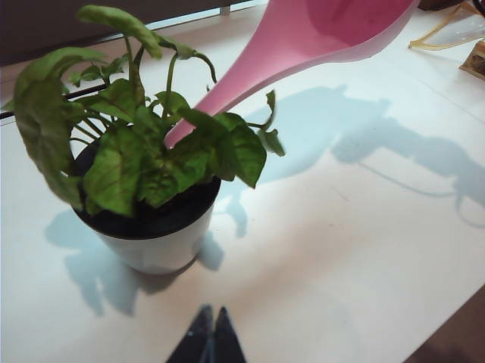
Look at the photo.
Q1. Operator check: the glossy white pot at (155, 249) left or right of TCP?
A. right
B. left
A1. B

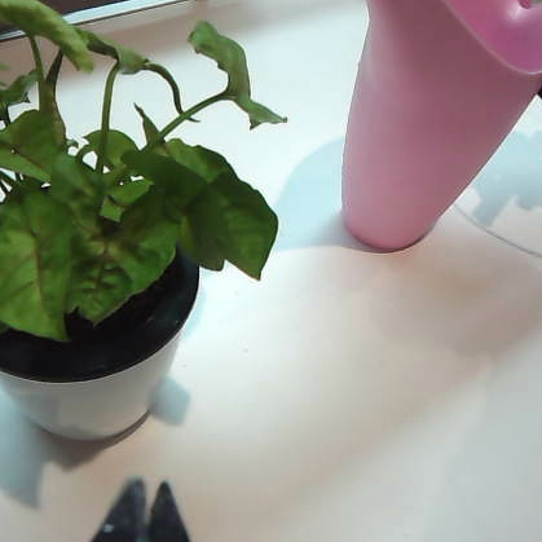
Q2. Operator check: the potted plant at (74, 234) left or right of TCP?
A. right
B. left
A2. B

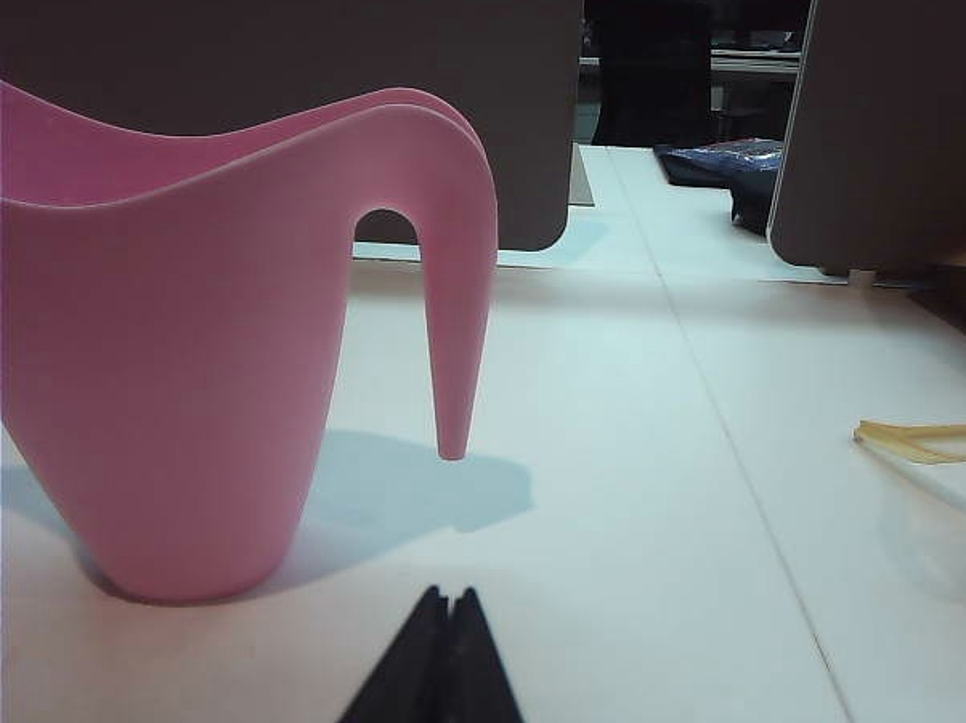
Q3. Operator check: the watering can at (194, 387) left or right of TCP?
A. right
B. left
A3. B

